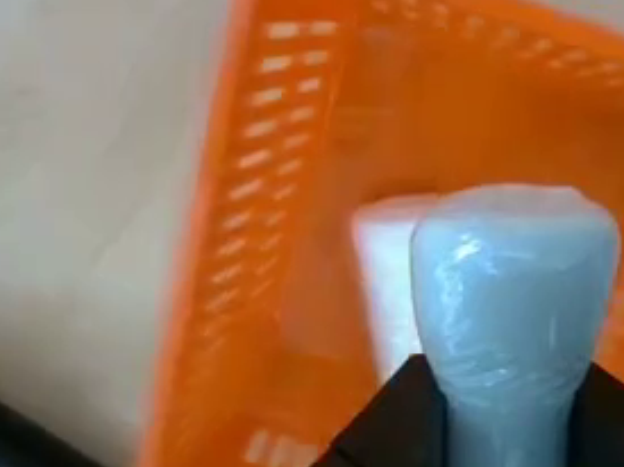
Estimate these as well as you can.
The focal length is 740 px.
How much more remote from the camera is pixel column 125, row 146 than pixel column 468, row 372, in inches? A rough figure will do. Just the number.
5
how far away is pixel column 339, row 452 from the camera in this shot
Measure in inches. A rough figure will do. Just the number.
3
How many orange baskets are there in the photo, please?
Just one.
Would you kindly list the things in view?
I can see an orange slotted basket, a white object inside it, a pale blue object with a shiny clear wrapping, parts of a dark gripper, and a pale surface.
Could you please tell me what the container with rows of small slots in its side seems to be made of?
It seems to be made of plastic.
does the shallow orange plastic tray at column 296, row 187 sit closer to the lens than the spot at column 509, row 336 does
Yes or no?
No.
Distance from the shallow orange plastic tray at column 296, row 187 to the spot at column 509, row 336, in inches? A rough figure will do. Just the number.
5
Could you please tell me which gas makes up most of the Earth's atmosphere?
Nitrogen.
